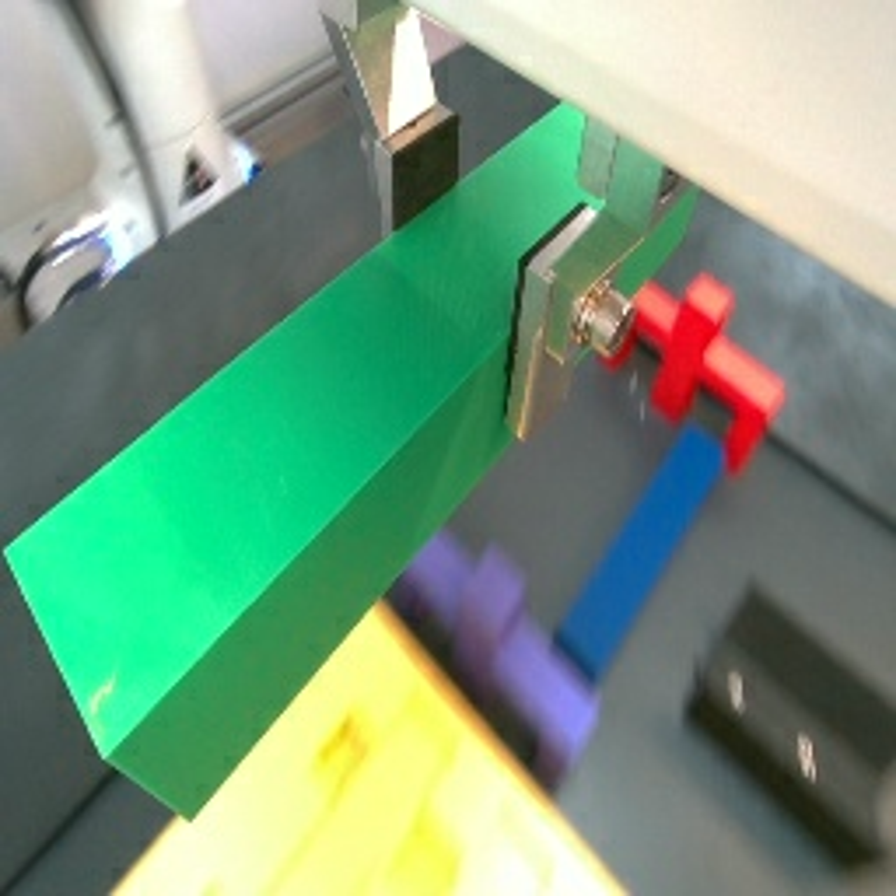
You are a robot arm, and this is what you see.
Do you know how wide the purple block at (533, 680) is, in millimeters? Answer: approximately 46 millimeters
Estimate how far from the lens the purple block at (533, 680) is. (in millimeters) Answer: approximately 338 millimeters
